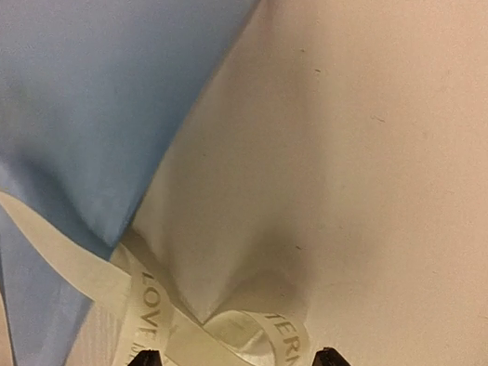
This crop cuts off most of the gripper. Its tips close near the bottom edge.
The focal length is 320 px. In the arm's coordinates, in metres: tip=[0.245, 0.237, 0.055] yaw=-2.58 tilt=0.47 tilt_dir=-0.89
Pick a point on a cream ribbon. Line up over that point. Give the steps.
Cream ribbon: at (127, 292)
Going straight down, the gripper lands at: (247, 306)
Offset right in the image ~ -0.055 m
Offset up in the image ~ 0.011 m
Image right, in the arm's axes = (cos(yaw), sin(yaw)) = (cos(-2.58), sin(-2.58)) = (-0.846, -0.533)
Image up, in the arm's axes = (-sin(yaw), cos(yaw)) = (0.533, -0.846)
Move = offset right * image right + offset up * image up = -0.055 * (-0.846, -0.533) + 0.011 * (0.533, -0.846) = (0.052, 0.020) m
Target = tip + move = (0.245, 0.237) + (0.052, 0.020) = (0.297, 0.257) m
Length of the move = sqrt(0.052**2 + 0.020**2) = 0.056 m
Already lined up (within 0.02 m)? 0.056 >= 0.02, so no
